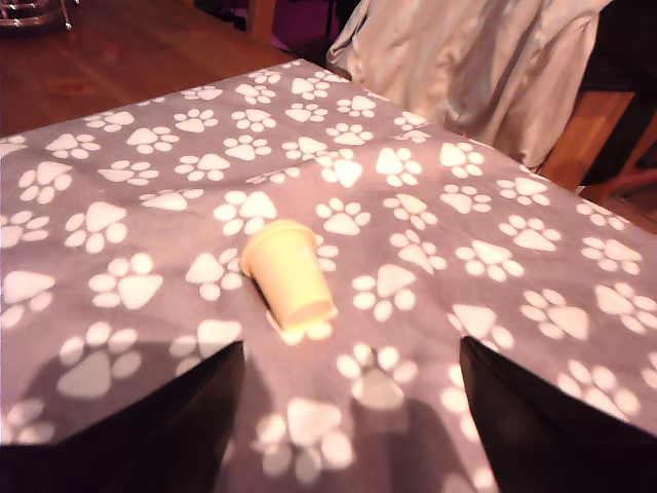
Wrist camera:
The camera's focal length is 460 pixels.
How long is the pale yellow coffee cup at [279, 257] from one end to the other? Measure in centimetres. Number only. 4.9
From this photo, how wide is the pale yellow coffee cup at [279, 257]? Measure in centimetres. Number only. 2.8
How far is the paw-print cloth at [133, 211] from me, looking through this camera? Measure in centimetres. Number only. 24.4
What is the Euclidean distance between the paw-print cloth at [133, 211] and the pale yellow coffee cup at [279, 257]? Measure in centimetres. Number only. 9.5
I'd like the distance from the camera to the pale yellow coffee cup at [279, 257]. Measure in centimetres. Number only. 20.0
